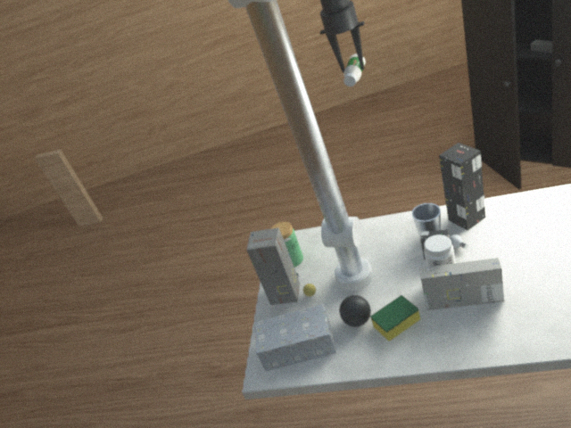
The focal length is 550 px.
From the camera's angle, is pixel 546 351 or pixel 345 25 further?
pixel 345 25

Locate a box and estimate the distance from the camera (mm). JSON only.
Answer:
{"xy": [293, 338], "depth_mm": 1189}

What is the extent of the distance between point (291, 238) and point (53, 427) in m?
1.637

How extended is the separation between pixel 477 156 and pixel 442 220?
21.8cm

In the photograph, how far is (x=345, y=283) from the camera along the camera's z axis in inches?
52.05

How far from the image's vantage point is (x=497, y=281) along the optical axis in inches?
45.39

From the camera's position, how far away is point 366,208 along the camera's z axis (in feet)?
9.654

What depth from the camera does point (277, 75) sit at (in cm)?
98.3

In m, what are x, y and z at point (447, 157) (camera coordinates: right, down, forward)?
(0.381, -0.133, 1.302)

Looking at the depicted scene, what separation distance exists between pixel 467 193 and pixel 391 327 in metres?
0.388

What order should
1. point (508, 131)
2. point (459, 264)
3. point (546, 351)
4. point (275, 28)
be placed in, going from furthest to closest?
point (508, 131)
point (459, 264)
point (546, 351)
point (275, 28)

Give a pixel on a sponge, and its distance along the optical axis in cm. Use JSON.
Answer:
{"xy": [395, 317], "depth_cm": 119.1}

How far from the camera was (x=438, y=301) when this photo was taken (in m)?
1.208

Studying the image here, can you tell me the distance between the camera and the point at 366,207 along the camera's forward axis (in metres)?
2.948

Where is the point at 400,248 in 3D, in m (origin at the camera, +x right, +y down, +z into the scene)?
(0.292, 0.087, 1.408)

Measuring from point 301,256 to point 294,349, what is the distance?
12.76 inches

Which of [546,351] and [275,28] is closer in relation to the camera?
[275,28]

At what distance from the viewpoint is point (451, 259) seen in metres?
1.196

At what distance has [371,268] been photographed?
4.526ft
